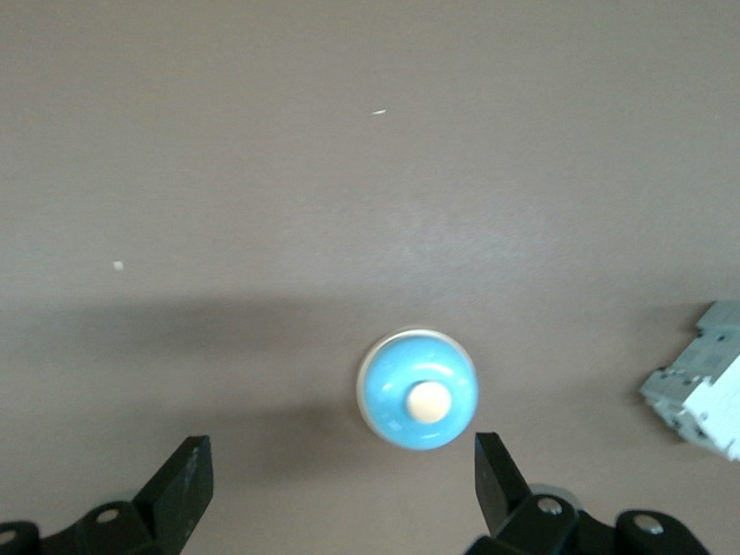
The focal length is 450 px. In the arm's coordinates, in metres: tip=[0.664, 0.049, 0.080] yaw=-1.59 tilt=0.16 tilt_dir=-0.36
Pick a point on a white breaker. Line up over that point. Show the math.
White breaker: at (704, 394)
Spot straight below the gripper: (343, 392)
Error right in the picture ≈ 0.185 m
Error up in the picture ≈ 0.002 m
Picture right, in the arm's axes = (cos(yaw), sin(yaw)) = (cos(-1.59), sin(-1.59)) = (-0.019, -1.000)
Picture up, in the arm's axes = (-sin(yaw), cos(yaw)) = (1.000, -0.019)
Move = error right × picture right + error up × picture up = 0.185 × (-0.019, -1.000) + 0.002 × (1.000, -0.019) = (-0.002, -0.185) m
Target = tip + move = (0.664, 0.049) + (-0.002, -0.185) = (0.662, -0.136) m
Length of the move = √((-0.002)² + (-0.185)²) = 0.185 m
Lined up before moving (within 0.02 m)? 0.185 ≥ 0.02, so no
